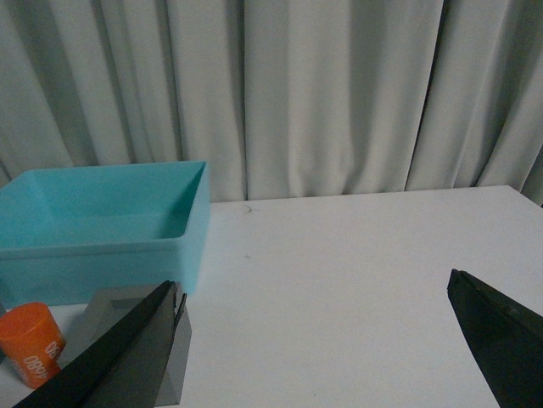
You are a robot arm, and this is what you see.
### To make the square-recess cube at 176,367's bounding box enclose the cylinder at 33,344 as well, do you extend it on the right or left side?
Left.

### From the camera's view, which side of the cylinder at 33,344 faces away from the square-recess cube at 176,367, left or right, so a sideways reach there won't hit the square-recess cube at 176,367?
Left.

